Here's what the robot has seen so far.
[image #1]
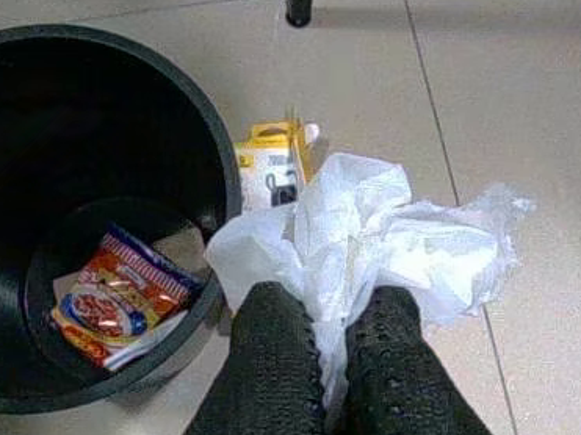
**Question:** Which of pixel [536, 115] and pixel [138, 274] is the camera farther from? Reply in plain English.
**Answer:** Pixel [536, 115] is further away.

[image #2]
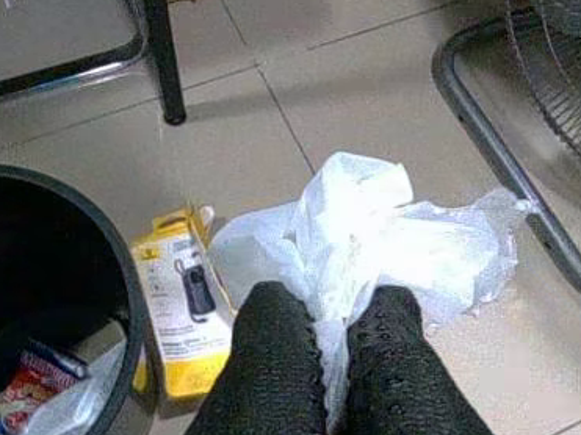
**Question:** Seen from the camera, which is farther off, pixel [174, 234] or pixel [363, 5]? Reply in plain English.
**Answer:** It's pixel [363, 5].

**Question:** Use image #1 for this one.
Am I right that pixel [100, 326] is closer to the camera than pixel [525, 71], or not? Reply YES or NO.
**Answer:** YES.

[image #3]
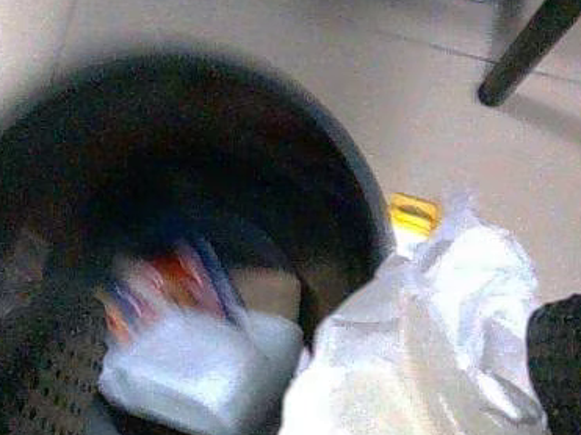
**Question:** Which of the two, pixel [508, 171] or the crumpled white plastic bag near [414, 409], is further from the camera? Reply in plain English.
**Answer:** I'd go with pixel [508, 171].

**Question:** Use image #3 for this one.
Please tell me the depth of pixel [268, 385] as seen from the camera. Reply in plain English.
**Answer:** 18.3 inches, roughly.

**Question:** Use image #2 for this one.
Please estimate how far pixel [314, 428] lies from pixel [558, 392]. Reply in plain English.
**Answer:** Estimated: 29.8 inches.

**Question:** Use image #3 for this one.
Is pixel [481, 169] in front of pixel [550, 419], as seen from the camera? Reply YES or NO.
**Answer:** NO.

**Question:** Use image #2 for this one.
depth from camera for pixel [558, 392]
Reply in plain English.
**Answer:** Around 28.6 inches.

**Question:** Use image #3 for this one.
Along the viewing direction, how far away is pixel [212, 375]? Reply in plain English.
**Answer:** Estimated at 18.0 inches.

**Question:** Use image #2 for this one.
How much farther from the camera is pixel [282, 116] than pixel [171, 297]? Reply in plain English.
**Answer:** Approximately 6.0 inches.

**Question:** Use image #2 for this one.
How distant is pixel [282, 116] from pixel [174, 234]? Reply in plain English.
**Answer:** 9.0 inches

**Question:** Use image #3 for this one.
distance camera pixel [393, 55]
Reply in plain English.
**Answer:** Around 26.7 inches.

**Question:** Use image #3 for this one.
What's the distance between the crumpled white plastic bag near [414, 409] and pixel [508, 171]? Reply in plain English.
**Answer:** Close to 23.6 inches.

